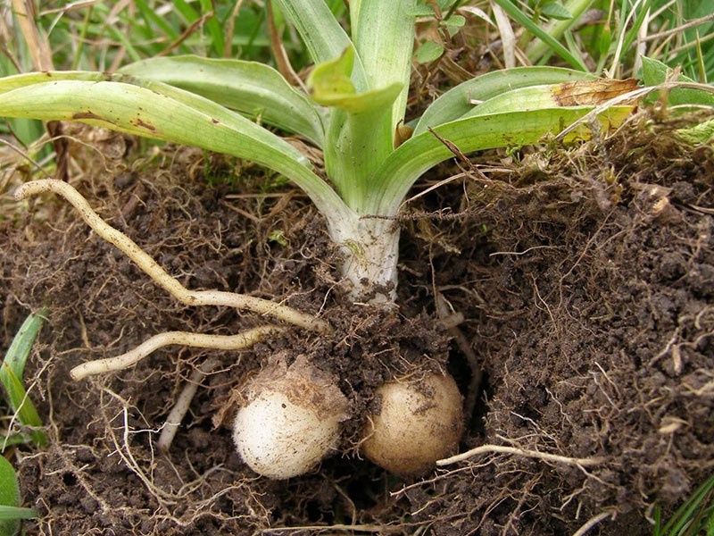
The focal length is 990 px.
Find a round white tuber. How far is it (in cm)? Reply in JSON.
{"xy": [288, 419], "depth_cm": 17.5}
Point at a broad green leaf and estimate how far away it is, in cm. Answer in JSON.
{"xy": [469, 142], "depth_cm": 17.4}
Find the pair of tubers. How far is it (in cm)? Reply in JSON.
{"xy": [320, 409], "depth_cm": 17.7}
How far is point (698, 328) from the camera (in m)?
0.155
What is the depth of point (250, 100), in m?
0.200
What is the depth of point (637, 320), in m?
0.162
